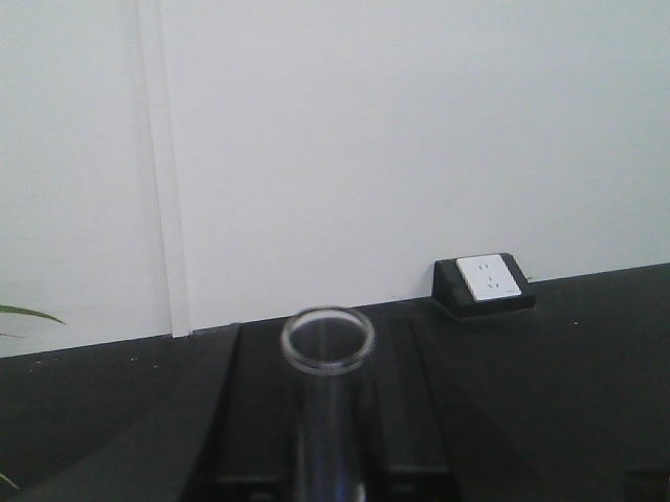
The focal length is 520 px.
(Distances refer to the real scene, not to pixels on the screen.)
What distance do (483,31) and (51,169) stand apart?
0.65 metres

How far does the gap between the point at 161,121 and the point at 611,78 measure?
0.75 meters

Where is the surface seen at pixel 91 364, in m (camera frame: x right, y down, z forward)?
(-0.323, 0.188, 0.721)

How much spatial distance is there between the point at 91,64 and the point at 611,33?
2.659 feet

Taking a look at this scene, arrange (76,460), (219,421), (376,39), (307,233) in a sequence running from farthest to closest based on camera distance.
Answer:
(307,233)
(376,39)
(76,460)
(219,421)

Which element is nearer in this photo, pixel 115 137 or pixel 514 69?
pixel 115 137

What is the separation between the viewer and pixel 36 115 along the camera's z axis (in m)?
0.66

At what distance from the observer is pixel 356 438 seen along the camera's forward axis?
92mm

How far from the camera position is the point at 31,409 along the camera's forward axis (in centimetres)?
63.0

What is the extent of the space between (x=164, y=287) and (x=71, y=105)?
281 mm

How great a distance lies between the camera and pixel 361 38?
0.75 meters

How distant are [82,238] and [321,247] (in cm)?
35.0

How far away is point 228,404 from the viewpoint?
0.09 meters

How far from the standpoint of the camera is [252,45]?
70.8 centimetres

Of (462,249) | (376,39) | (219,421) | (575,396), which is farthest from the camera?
(462,249)

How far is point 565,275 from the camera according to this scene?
100.2 centimetres

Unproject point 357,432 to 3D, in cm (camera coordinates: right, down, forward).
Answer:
(0.6, 3.6, 9.2)

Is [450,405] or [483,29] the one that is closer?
[450,405]

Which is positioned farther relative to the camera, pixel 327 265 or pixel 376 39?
pixel 327 265

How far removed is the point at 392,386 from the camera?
9.4cm

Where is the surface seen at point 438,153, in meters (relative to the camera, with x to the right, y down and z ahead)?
(0.185, -0.123, 0.842)

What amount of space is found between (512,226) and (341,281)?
329mm

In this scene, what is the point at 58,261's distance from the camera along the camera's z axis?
2.353ft
